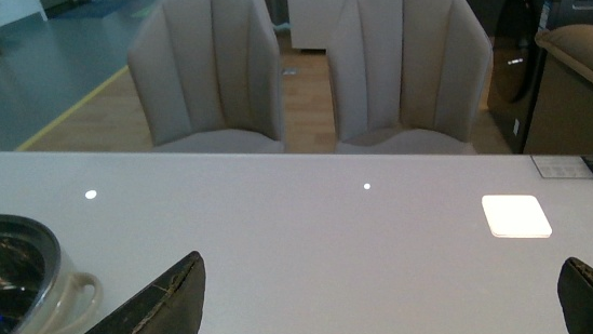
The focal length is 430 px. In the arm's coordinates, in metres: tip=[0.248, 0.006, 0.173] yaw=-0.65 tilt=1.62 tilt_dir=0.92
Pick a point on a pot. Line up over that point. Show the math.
Pot: pixel (49, 301)
Going straight down, the gripper lands: below the image
Offset right in the image ≈ -0.268 m
Offset up in the image ≈ 0.196 m
Image right, in the arm's axes = (cos(yaw), sin(yaw)) = (cos(-0.65), sin(-0.65)) = (0.796, -0.605)
Image up, in the arm's axes = (-sin(yaw), cos(yaw)) = (0.605, 0.796)
Move = offset right × image right + offset up × image up = -0.268 × (0.796, -0.605) + 0.196 × (0.605, 0.796) = (-0.095, 0.318) m
Target = tip + move = (0.248, 0.006) + (-0.095, 0.318) = (0.153, 0.324) m
Distance to move = √((-0.095)² + 0.318²) = 0.332 m
Already lined up (within 0.02 m)? 0.332 ≥ 0.02, so no
